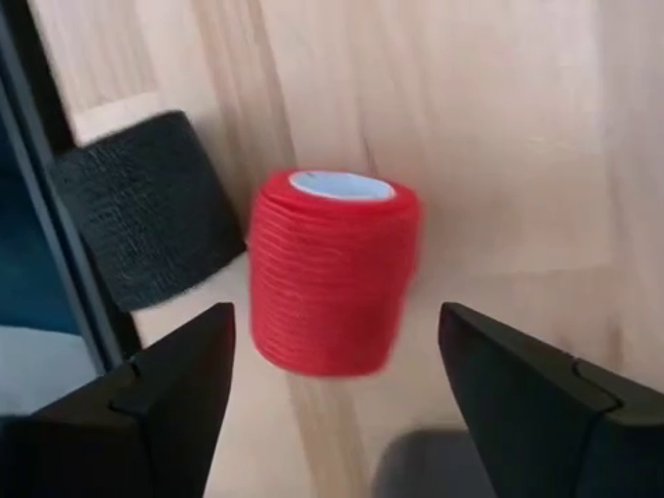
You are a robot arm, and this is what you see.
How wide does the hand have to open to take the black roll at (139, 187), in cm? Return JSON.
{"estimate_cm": 4.4}
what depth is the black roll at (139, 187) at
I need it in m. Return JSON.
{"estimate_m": 0.126}
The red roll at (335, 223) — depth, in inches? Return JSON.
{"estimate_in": 4.0}
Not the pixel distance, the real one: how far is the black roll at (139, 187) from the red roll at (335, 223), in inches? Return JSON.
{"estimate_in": 2.3}
